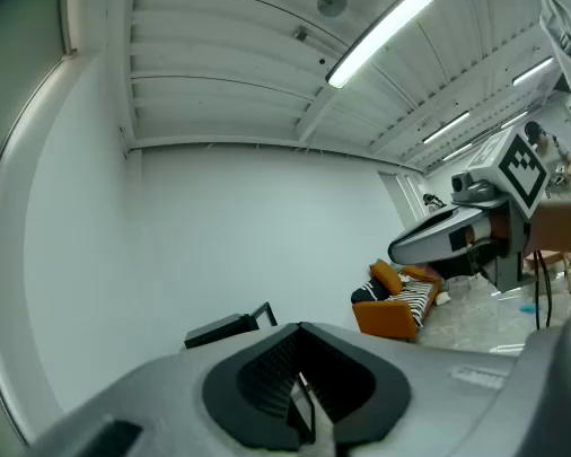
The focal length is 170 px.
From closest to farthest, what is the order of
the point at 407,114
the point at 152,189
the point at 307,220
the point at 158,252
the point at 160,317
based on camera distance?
the point at 160,317 < the point at 158,252 < the point at 152,189 < the point at 307,220 < the point at 407,114

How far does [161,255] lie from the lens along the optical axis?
1.16 metres

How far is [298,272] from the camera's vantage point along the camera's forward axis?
64.95 inches

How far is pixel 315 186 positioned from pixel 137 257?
2.09 metres

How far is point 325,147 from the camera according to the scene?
8.207 feet

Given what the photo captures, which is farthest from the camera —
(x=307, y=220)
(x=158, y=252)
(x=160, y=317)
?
(x=307, y=220)

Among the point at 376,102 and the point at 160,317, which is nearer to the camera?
the point at 160,317

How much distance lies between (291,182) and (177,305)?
5.752 ft

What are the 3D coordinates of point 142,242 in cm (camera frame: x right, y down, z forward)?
(-112.2, 8.7, 112.3)

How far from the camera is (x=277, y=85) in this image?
4.840 ft

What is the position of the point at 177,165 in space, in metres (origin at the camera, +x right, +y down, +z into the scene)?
(-1.065, -0.639, 1.506)

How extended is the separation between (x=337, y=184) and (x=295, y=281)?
166.9 centimetres

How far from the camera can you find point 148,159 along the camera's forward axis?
1.38m

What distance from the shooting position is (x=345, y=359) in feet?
0.21

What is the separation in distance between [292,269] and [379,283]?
1.29m

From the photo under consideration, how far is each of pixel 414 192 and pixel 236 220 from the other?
514.4 cm

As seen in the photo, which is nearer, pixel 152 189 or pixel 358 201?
pixel 152 189

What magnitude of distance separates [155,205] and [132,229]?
0.28 meters

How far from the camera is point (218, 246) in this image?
1402mm

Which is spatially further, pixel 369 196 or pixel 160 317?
pixel 369 196

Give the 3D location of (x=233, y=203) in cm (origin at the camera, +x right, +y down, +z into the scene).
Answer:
(-50.9, -24.5, 162.2)

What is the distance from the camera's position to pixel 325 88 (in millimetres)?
1595

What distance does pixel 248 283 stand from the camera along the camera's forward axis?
1391 mm
